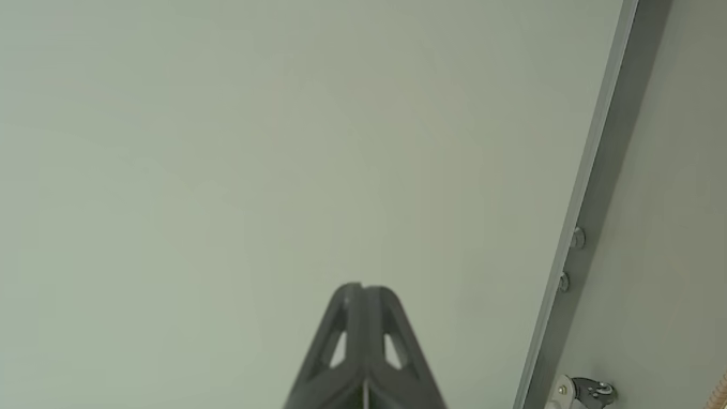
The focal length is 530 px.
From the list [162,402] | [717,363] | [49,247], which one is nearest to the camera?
[717,363]

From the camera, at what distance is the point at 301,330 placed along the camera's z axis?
86.4cm

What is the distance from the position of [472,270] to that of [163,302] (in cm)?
50.1

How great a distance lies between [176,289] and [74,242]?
157 millimetres

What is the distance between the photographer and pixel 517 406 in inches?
40.39

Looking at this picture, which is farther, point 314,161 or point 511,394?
point 511,394

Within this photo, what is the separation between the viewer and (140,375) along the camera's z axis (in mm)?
858

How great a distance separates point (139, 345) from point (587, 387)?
2.431 ft

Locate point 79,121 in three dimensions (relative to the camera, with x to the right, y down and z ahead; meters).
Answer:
(-0.360, -0.105, 0.681)

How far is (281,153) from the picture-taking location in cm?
74.3

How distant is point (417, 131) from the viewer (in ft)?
2.464

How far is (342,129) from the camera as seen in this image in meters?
0.739

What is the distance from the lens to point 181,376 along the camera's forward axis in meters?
0.872

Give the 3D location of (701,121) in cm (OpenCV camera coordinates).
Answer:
(42.0, -10.1, 67.8)

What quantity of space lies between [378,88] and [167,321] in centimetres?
48.5

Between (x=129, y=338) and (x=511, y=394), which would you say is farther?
(x=511, y=394)

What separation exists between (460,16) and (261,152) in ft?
1.002

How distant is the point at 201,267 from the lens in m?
0.792

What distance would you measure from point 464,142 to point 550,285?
0.312 m

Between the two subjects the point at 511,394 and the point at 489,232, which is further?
the point at 511,394

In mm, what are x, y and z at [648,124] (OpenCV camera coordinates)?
(407, -112, 782)

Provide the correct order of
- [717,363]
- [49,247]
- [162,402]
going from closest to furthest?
1. [717,363]
2. [49,247]
3. [162,402]

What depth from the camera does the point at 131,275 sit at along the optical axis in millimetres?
777
